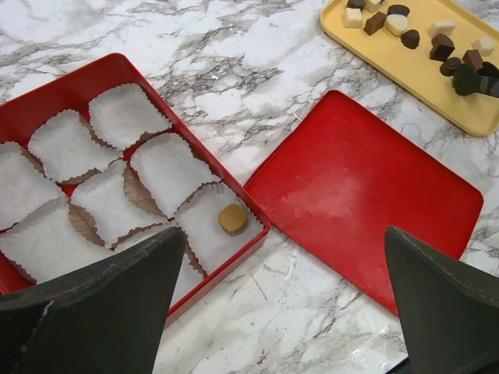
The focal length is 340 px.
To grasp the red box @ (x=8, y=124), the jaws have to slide left.
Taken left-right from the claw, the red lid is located 6.8 centimeters to the right.
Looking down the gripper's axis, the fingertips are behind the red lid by 19.0 centimeters.
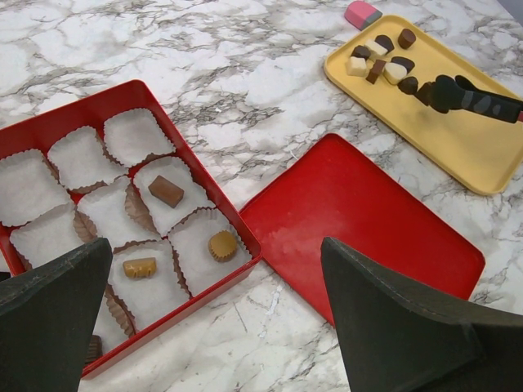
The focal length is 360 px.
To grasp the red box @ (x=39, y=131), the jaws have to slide left.
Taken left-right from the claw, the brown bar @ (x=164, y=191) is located 6.6 centimeters to the left.
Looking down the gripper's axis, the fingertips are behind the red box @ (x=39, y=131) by 22.0 centimeters.
